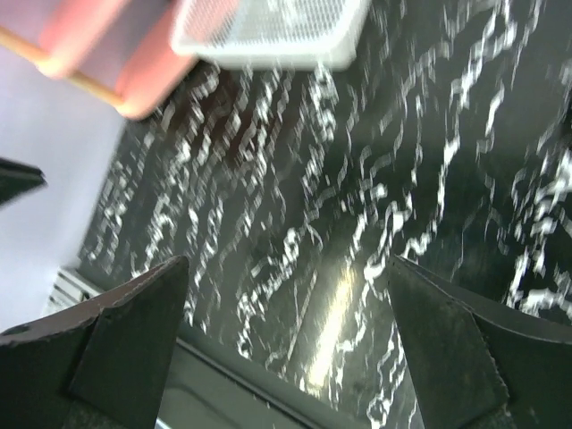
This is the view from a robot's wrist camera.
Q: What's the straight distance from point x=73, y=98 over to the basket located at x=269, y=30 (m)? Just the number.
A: 0.455
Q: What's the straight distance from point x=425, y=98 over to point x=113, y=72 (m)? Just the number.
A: 0.695
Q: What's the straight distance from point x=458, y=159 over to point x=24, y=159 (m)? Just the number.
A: 0.803
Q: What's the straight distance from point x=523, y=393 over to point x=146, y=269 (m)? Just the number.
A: 0.696
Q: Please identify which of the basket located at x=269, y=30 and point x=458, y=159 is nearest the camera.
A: point x=458, y=159
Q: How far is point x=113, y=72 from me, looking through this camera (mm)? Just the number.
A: 796
